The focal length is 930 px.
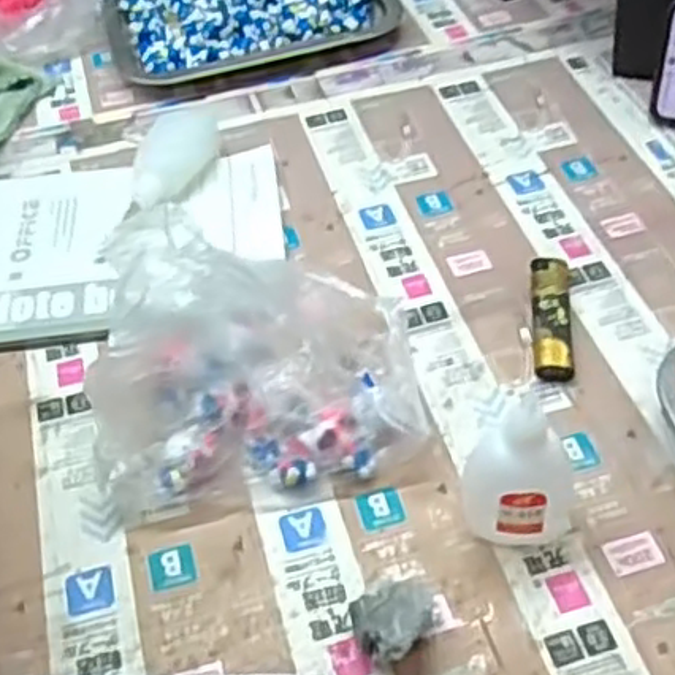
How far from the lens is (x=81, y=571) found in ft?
1.34

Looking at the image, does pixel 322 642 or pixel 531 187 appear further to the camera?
pixel 531 187

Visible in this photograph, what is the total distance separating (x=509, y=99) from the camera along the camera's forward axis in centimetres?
62.0

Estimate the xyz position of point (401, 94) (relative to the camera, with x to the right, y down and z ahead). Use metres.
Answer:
(0.044, -0.166, 0.631)

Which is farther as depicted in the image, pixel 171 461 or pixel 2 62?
pixel 2 62

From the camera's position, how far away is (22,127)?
2.056ft

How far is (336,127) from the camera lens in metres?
0.61

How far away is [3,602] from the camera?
1.311 feet

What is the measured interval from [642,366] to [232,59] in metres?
0.36

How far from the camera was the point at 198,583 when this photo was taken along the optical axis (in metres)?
0.40

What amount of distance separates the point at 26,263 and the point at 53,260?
15 millimetres

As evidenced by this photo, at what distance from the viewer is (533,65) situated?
64.1cm

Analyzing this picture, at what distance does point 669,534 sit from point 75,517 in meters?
0.27

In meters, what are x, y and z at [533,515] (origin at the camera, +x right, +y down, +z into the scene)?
(0.081, 0.074, 0.386)

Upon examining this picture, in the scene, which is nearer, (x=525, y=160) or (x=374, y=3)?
(x=525, y=160)

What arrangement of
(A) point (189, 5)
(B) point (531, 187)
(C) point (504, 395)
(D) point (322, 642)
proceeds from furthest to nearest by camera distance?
1. (A) point (189, 5)
2. (B) point (531, 187)
3. (C) point (504, 395)
4. (D) point (322, 642)

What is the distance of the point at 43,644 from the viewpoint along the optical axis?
386mm

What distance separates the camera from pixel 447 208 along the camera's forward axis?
0.56m

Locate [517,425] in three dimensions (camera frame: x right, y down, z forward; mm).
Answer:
(69, 34, 357)

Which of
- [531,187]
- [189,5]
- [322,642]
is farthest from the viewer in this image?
[189,5]

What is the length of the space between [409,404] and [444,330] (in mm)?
83

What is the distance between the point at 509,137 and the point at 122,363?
1.025 feet

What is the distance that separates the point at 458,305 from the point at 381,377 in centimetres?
10.1
